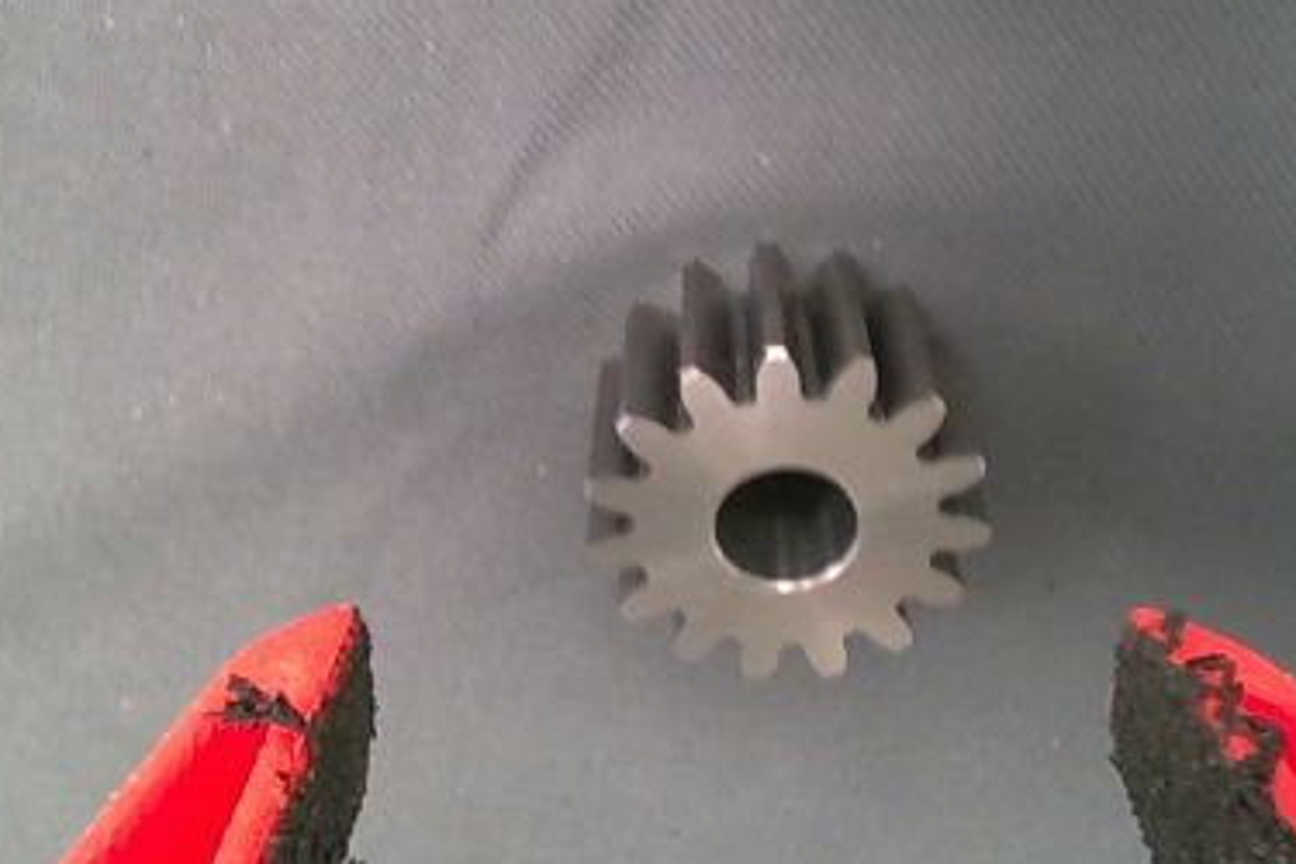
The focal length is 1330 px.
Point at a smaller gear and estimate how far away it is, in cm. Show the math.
Pixel: (786, 513)
Edge pixels: (787, 260), (787, 648)
Span in pixels = 648 - 260 = 388 px
Actual span ≈ 4.3 cm
Distance = focal length · actual span / span in pixels = 1330 · 4.3 / 388 = 14.7 cm
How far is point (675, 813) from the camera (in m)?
0.20
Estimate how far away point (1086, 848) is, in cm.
19.6
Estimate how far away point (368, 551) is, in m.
0.17
